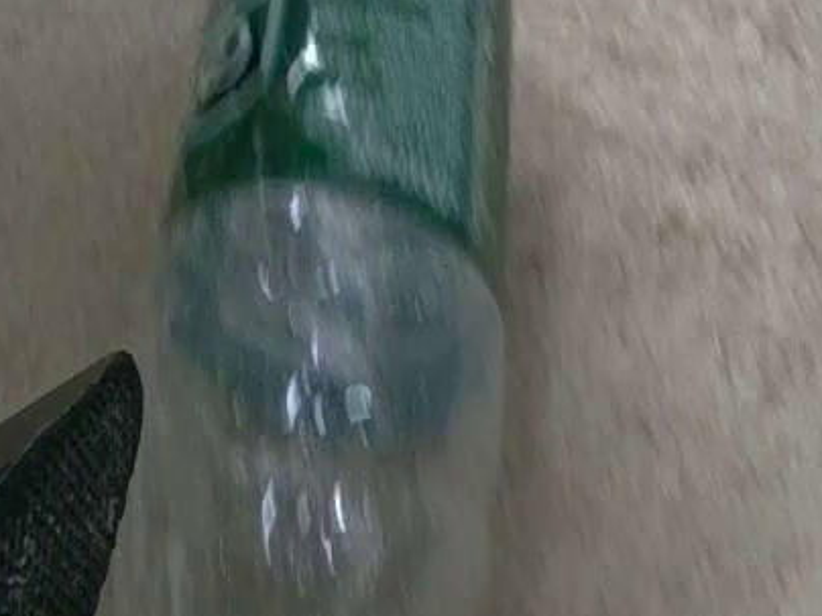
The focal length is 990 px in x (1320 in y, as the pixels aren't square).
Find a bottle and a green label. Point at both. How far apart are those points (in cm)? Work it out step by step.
Bottle: at (318, 462), depth ≈ 14.6 cm
Green label: at (359, 25), depth ≈ 15.7 cm
Offset in the image plane ≈ 5.1 cm
Depth offset = 15.7 - 14.6 = 1.1 cm
Distance = √(offset in the image plane² + depth offset²) = √(5.1² + 1.1²) = 5.2 cm
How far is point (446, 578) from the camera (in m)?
0.16
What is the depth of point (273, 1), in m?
0.16
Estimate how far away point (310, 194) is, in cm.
14.7
